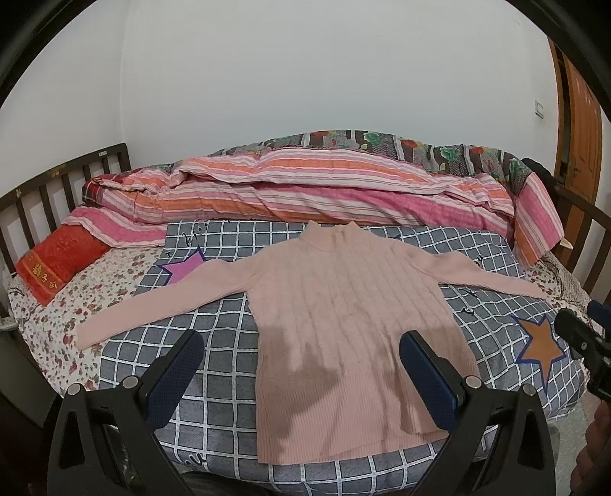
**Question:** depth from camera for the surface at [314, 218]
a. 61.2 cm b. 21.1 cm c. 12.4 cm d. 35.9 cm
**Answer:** a

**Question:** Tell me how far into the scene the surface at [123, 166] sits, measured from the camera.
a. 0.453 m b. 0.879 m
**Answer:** b

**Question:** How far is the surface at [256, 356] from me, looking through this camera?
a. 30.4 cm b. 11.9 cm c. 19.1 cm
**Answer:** a

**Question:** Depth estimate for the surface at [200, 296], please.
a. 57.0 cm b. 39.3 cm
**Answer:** b

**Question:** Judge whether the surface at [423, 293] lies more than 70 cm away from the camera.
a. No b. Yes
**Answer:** a

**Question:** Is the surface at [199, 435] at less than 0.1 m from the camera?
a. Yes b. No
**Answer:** b

